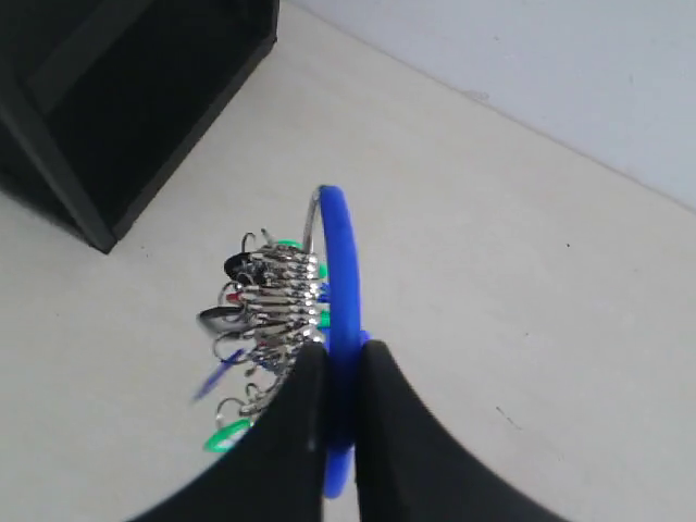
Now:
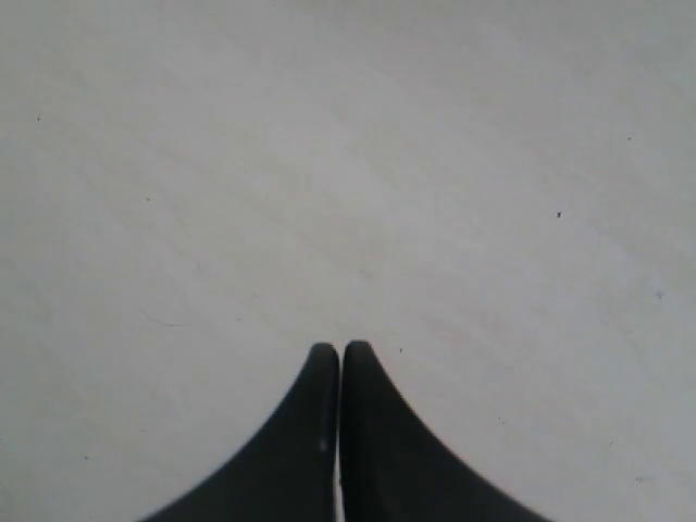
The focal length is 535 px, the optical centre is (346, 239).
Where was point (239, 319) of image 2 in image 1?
out of view
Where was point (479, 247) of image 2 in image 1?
out of view
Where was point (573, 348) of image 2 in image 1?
out of view
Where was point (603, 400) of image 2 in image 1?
out of view
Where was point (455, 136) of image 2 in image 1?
[196, 455]
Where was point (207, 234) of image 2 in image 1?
out of view
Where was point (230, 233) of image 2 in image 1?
out of view
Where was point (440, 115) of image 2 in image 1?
[179, 435]
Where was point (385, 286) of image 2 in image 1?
out of view
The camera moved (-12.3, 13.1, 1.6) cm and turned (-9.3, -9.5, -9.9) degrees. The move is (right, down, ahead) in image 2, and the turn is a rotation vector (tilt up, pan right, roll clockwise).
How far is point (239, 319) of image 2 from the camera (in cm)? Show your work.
Match in image 1: out of view, so can't triangulate
Estimated depth: about 31.6 cm
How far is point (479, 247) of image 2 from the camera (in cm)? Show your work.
Match in image 1: out of view, so can't triangulate
Estimated depth: about 33.5 cm
